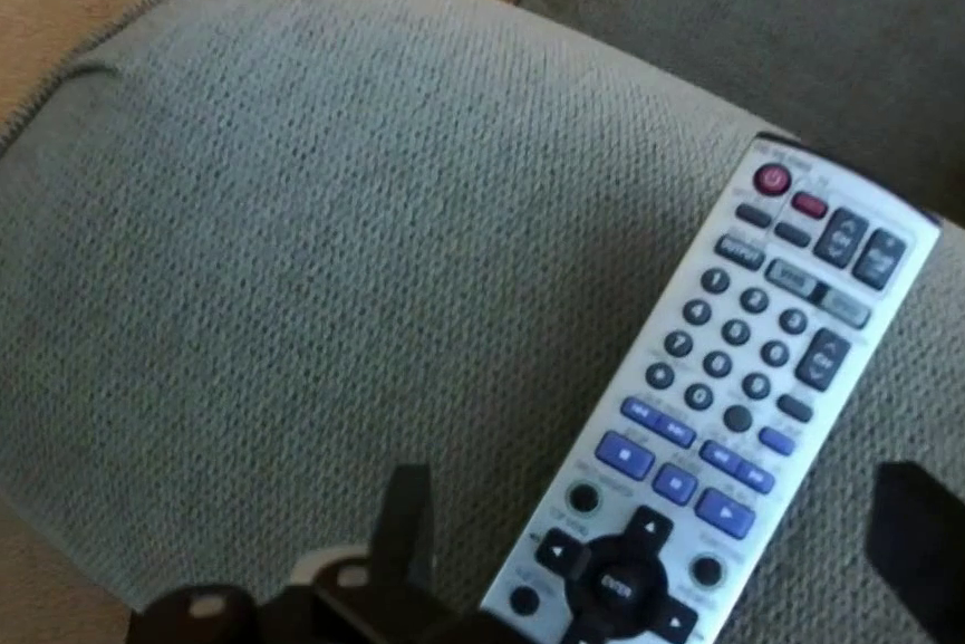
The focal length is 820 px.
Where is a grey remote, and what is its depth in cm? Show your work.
Pixel: (712, 417)
Edge pixels: (620, 365), (808, 473)
Size in the image = √((808 − 620)² + (473 − 365)²) = 217 px
Actual size ≈ 5.2 cm
Distance from the camera = focal length × actual size / size in the image = 820 × 5.2 / 217 = 19.6 cm
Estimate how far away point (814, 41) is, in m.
0.513
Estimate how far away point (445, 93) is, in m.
0.251
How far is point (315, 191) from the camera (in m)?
0.237
